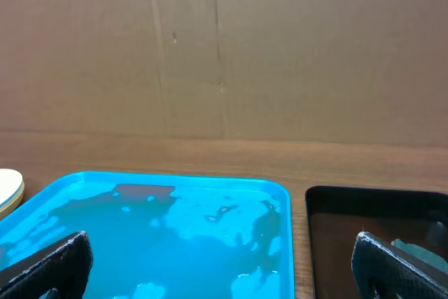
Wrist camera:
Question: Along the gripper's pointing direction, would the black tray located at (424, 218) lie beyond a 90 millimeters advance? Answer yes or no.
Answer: Yes

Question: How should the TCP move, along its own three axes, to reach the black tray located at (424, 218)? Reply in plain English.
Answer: Using the gripper's own axes, the move from the fingertips to the black tray located at (424, 218) is 266 millimeters to the right, 163 millimeters down and 214 millimeters forward.

